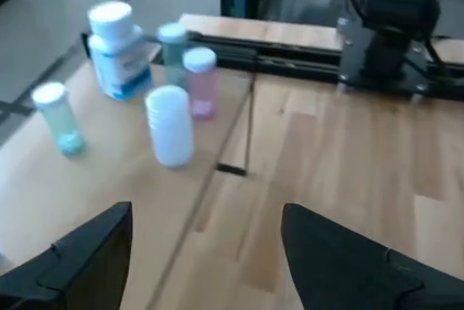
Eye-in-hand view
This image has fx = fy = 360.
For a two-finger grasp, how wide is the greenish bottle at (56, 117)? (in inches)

roughly 0.9 inches

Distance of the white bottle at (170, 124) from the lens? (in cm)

roughly 26.8 centimetres

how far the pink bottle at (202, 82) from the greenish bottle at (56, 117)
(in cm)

roughly 12.4 centimetres

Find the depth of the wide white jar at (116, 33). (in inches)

roughly 12.7 inches

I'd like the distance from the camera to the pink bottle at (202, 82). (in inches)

roughly 12.0 inches

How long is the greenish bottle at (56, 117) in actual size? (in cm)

roughly 6.6 centimetres

